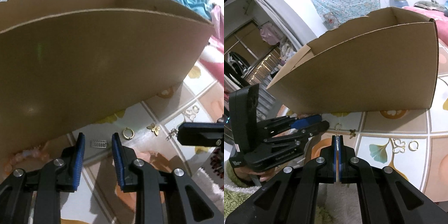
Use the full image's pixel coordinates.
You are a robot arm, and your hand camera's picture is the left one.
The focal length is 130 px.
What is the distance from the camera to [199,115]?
17.1 centimetres

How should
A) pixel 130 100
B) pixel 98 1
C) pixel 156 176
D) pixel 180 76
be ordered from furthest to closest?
pixel 98 1, pixel 180 76, pixel 130 100, pixel 156 176

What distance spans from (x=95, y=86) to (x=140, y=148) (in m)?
0.08

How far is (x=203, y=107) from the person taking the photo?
182 mm

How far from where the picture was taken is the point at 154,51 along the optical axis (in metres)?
0.09

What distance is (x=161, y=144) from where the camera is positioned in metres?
0.14

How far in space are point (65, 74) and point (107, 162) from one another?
0.09 metres

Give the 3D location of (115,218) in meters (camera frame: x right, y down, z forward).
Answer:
(0.007, 0.097, 0.094)

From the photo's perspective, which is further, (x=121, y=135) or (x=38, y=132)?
(x=121, y=135)

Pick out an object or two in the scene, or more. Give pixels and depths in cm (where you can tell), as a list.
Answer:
- thin chain (172, 134)
- gold ring (127, 133)
- cardboard box (64, 64): 5.5 cm
- small silver clip (99, 143): 12.9 cm
- bead bracelet (25, 156)

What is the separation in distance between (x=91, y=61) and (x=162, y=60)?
6.8cm

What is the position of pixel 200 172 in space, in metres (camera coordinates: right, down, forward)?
(0.115, 0.076, 0.129)

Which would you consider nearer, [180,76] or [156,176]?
[156,176]

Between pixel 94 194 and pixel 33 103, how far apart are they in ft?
0.30

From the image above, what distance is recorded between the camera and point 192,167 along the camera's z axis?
13.0cm

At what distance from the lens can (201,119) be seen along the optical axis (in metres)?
0.17

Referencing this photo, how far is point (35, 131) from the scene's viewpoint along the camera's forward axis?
92 mm

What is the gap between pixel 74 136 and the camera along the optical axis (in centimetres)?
12.9
